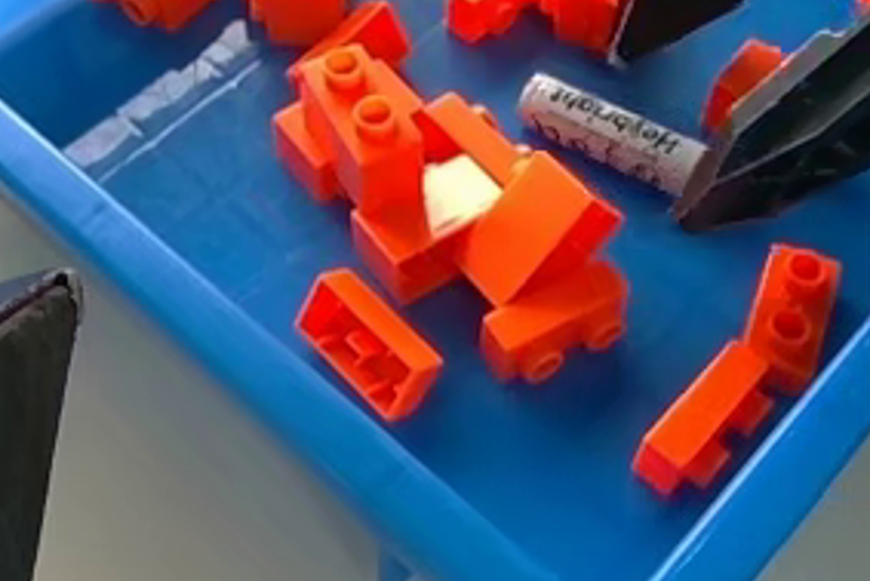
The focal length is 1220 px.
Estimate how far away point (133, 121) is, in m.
0.280
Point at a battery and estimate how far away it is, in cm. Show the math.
Position in the image: (582, 124)
Opposite edges: (523, 95), (691, 173)
Size in pixels = sqrt((691 - 523)^2 + (173 - 95)^2) = 185 px
Real size: about 4.0 cm
Depth = focal length * real size / size in pixels = 1220 * 4.0 / 185 = 26.4 cm
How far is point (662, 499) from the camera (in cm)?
22.6
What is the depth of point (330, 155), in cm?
24.9
